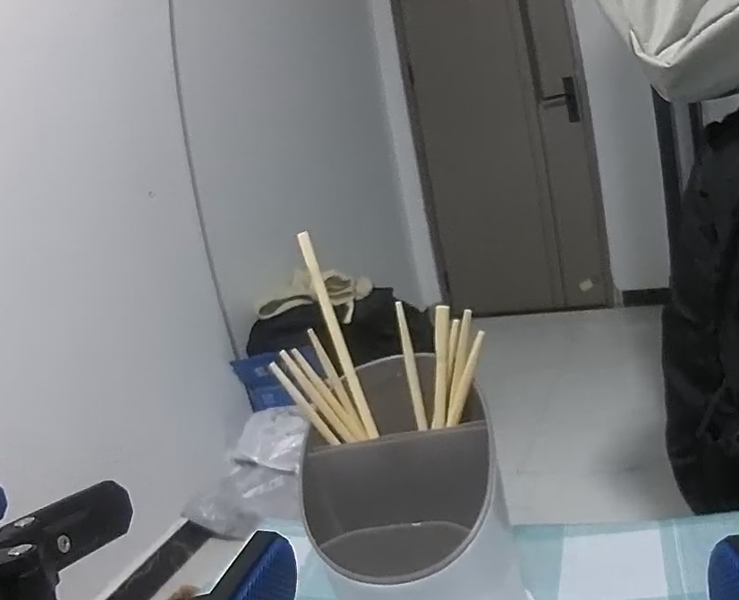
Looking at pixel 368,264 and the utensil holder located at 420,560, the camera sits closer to the utensil holder located at 420,560.
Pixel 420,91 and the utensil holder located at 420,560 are 262 centimeters apart.
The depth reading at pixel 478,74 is 244 centimeters.
